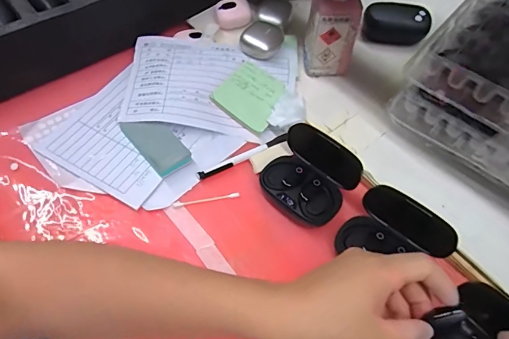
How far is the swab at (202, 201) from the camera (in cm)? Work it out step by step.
Opposite edges: (172, 205), (240, 194)
Physical size ≈ 7.4 cm
Apparent size = sqrt((240 - 172)^2 + (205 - 194)^2) = 69 px
Focal length ≈ 400 px
Distance = focal length * physical size / apparent size = 400 * 7.4 / 69 = 42.9 cm
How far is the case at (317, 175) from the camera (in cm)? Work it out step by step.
Opposite edges: (336, 140), (285, 215)
Physical size ≈ 9.0 cm
Apparent size = sqrt((336 - 285)^2 + (215 - 140)^2) = 91 px
Distance = focal length * physical size / apparent size = 400 * 9.0 / 91 = 39.6 cm
